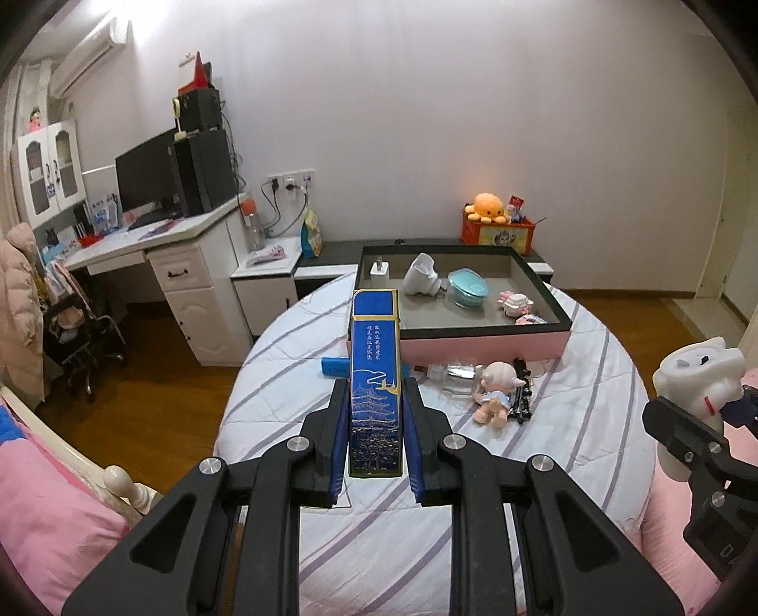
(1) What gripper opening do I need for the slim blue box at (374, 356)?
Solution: 0.8 in
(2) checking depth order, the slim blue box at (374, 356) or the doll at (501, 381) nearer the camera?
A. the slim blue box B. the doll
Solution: A
